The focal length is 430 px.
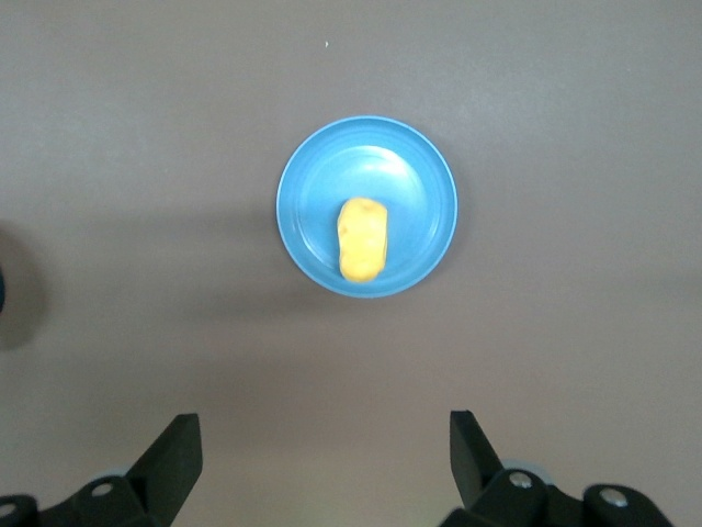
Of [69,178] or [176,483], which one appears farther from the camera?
[69,178]

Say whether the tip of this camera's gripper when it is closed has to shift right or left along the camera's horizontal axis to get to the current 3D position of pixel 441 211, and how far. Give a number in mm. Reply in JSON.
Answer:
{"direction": "right", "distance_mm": 108}

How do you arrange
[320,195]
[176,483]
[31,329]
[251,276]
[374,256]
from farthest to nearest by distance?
1. [31,329]
2. [251,276]
3. [320,195]
4. [374,256]
5. [176,483]

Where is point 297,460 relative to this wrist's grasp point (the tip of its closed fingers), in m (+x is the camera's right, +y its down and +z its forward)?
(-0.065, 0.205, 0.409)

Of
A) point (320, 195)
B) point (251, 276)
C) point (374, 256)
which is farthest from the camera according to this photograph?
point (251, 276)

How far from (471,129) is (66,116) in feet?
1.508

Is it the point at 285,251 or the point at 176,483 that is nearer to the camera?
the point at 176,483

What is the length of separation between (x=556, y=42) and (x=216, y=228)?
42.3 cm

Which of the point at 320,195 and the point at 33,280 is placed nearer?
the point at 320,195

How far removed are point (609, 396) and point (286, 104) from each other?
1.709ft

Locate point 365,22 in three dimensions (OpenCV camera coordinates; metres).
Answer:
(0.013, -0.254, 0.441)

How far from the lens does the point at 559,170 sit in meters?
0.463

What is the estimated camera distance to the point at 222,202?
0.496 metres

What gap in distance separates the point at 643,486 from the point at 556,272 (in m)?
0.320

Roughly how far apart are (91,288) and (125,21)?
1.033 feet

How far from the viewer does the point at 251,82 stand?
18.22 inches

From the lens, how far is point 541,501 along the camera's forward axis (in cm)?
9.7

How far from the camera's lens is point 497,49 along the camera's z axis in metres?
0.439

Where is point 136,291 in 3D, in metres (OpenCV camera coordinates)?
(-0.272, 0.033, 0.530)

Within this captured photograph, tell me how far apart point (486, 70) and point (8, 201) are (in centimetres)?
58.0

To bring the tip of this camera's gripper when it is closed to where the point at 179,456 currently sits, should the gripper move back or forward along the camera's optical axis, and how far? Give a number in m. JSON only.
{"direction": "back", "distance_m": 0.033}

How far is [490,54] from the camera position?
441 mm

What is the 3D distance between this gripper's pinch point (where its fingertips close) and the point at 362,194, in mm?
344

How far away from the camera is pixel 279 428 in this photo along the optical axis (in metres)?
0.563

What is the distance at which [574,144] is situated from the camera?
0.456m

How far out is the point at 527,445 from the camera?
545mm

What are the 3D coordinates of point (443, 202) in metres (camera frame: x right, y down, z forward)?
(0.099, -0.069, 0.466)
